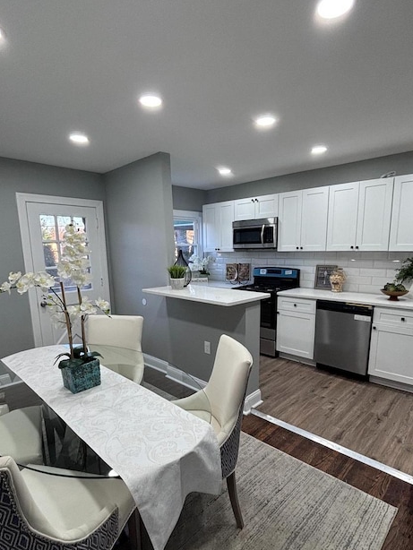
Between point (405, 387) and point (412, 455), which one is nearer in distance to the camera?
point (412, 455)

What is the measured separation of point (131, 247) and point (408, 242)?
10.5 ft

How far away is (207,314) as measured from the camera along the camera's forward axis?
2.99 meters

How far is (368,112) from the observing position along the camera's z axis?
7.89ft

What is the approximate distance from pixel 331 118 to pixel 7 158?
10.9 ft

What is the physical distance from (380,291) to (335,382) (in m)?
1.31

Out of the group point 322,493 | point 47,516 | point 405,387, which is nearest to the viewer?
point 47,516

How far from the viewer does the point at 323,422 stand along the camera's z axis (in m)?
2.50

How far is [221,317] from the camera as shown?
2.84m

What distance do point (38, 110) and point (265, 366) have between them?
11.2ft

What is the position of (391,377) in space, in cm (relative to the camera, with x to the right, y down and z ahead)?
(200, 113, 307)

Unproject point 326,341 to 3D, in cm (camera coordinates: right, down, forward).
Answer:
(146, 83, 351)

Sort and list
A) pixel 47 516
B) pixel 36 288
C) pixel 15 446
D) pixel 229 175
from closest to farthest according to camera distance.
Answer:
pixel 47 516 → pixel 15 446 → pixel 36 288 → pixel 229 175

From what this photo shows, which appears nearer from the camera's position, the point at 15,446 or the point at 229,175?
the point at 15,446

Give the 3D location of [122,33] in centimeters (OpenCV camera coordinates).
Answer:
(-39, -112, 157)

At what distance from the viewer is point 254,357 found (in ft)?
9.16

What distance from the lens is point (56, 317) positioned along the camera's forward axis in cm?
159

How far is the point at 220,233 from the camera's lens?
16.4ft

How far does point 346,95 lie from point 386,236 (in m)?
1.80

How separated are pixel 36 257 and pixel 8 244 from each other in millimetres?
296

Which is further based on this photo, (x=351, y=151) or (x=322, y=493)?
(x=351, y=151)

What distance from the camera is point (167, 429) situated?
122cm

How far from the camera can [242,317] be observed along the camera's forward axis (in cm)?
267
